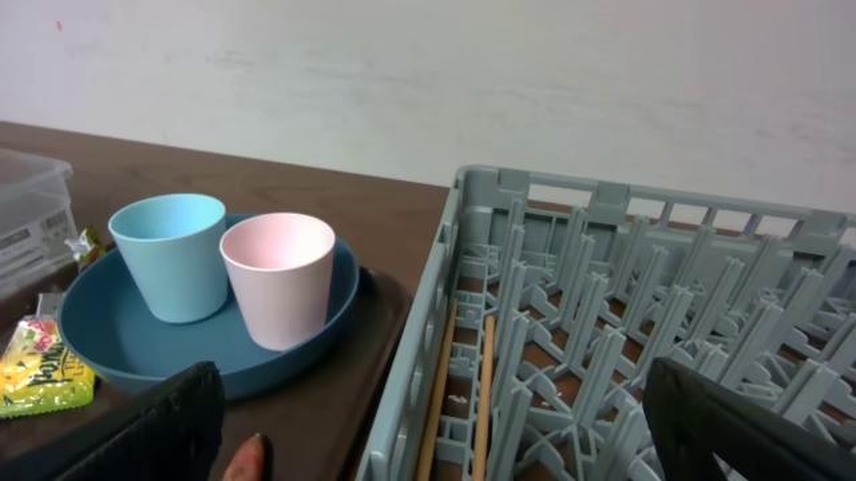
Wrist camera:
Question: Does reaching the brown tray at (x=313, y=413) mean moving the hand left or right?
Answer: The brown tray at (x=313, y=413)? left.

Question: Is the fingertip distance to the blue plate at (x=138, y=348) shorter than 58 cm? (yes/no)
Answer: Yes

Question: The brown tray at (x=313, y=413) — how far ahead of the fingertips along the approach axis?
Answer: 13.5 cm or so.

Question: For the tool to point directly at the brown tray at (x=313, y=413), does it move up or down in the camera picture?
Answer: Direction: down.

